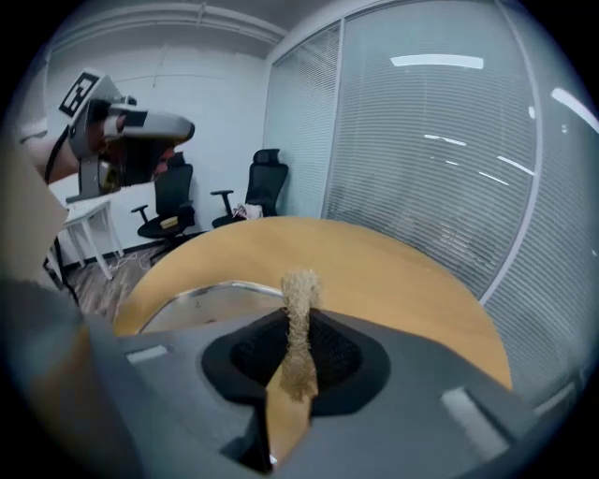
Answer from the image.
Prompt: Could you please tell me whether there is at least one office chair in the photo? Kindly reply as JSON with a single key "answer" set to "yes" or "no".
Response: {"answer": "yes"}

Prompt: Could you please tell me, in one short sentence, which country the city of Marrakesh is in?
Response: Marrakesh is in Morocco.

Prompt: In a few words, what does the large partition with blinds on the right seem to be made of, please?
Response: Glass, with slatted blinds

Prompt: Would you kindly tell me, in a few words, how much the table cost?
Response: Sorry, the photo can't show that.

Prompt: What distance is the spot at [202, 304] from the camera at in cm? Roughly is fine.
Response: 21 cm.

